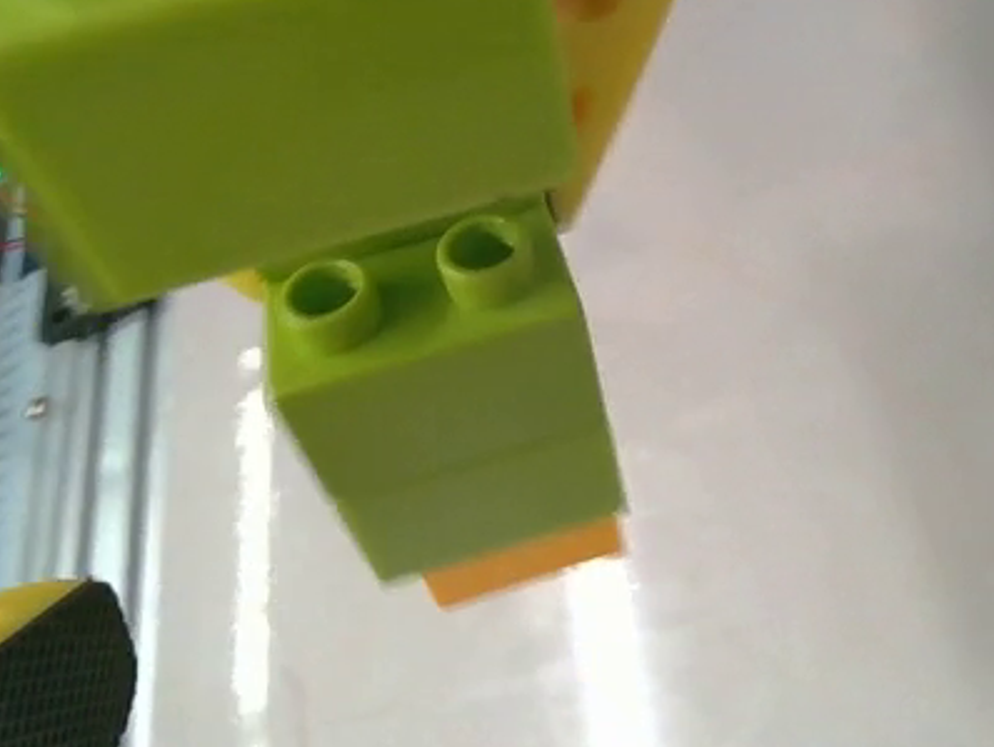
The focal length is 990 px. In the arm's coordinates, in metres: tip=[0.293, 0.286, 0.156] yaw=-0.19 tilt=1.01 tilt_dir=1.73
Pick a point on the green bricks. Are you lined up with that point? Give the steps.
Green bricks: at (435, 408)
Spot straight below the gripper: (933, 702)
Gap right in the image ≈ -0.013 m
Gap up in the image ≈ 0.021 m
Image right, in the arm's axes = (cos(yaw), sin(yaw)) = (cos(-0.19), sin(-0.19)) = (0.982, -0.189)
Image up, in the arm's axes = (-sin(yaw), cos(yaw)) = (0.189, 0.982)
Move = gap right · image right + gap up · image up = -0.013 · (0.982, -0.189) + 0.021 · (0.189, 0.982) = (-0.009, 0.023) m
Target = tip + move = (0.293, 0.286) + (-0.009, 0.023) = (0.284, 0.309) m
Distance to move = √((-0.009)² + 0.023²) = 0.025 m
Lined up (within 0.02 m)? 0.025 ≥ 0.02, so no
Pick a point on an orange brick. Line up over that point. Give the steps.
Orange brick: at (523, 560)
Spot straight below the gripper: (933, 702)
Gap right in the image ≈ -0.026 m
Gap up in the image ≈ 0.012 m
Image right, in the arm's axes = (cos(yaw), sin(yaw)) = (cos(-0.19), sin(-0.19)) = (0.982, -0.189)
Image up, in the arm's axes = (-sin(yaw), cos(yaw)) = (0.189, 0.982)
Move = gap right · image right + gap up · image up = -0.026 · (0.982, -0.189) + 0.012 · (0.189, 0.982) = (-0.023, 0.017) m
Target = tip + move = (0.293, 0.286) + (-0.023, 0.017) = (0.270, 0.303) m
Distance to move = √((-0.023)² + 0.017²) = 0.029 m
Already lined up (within 0.02 m)? 0.029 ≥ 0.02, so no
